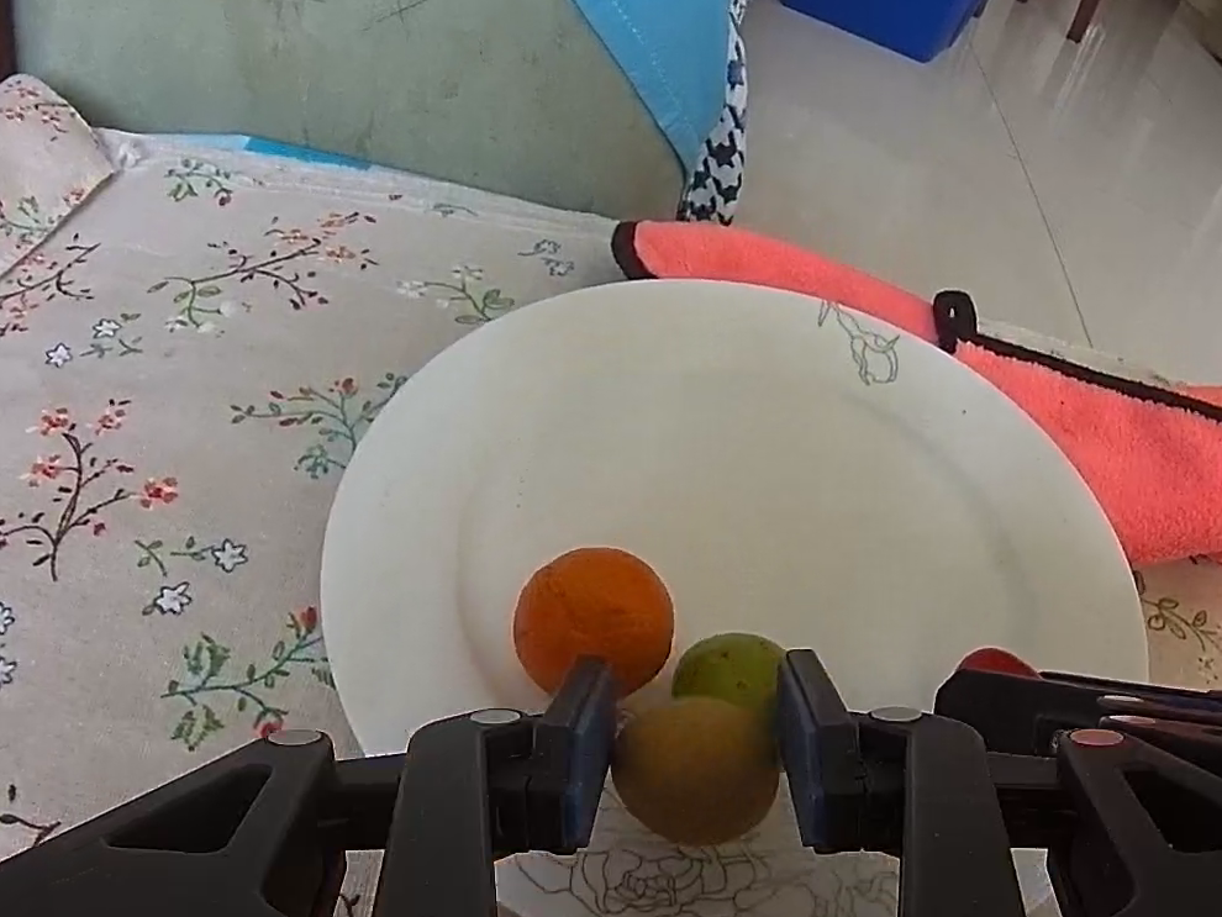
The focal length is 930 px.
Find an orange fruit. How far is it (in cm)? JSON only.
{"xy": [594, 618], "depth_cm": 17.8}
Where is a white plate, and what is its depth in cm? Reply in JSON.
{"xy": [826, 443], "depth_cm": 26.9}
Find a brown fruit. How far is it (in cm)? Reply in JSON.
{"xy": [696, 776], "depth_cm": 13.8}
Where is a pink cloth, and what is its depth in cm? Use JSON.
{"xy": [1172, 456], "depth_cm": 26.7}
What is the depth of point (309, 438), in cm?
24.1
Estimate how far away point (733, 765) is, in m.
0.139
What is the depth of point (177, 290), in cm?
27.1
